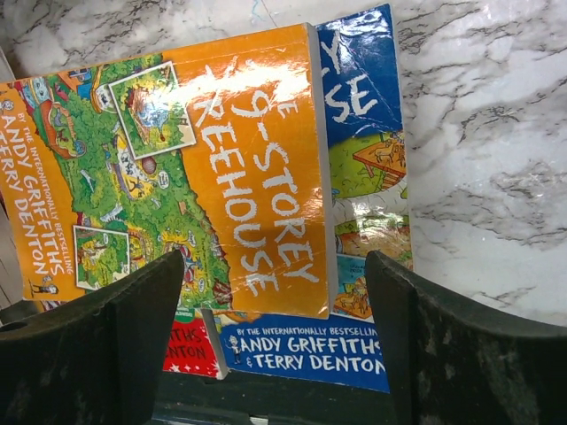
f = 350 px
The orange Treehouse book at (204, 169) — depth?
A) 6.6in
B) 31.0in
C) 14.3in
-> A
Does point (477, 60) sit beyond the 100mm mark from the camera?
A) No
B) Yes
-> B
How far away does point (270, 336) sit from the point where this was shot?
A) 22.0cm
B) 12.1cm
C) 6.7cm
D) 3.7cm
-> A
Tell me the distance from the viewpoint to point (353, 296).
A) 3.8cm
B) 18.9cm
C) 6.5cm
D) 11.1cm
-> B
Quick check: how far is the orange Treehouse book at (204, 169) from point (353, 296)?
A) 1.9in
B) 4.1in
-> B
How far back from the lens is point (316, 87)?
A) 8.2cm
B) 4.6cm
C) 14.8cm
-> C
